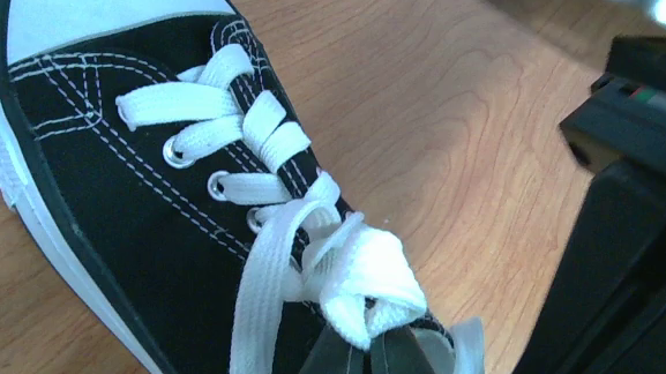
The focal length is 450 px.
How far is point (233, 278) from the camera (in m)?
0.13
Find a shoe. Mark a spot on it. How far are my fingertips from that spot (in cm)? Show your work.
Where the fingertips would meet: pixel (368, 333), depth ≈ 9.5 cm
Shoe: pixel (163, 174), depth ≈ 13.2 cm
Forward = object depth - fingertip depth = 13.2 - 9.5 = 3.7 cm
Right of the fingertips ≈ -6.0 cm
Down from the fingertips ≈ -3.3 cm
Distance = √(forward² + right² + down²) = √(3.7² + (-6.0)² + (-3.3)²) = 7.8 cm
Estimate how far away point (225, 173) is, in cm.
13.4
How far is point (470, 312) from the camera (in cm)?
21.0
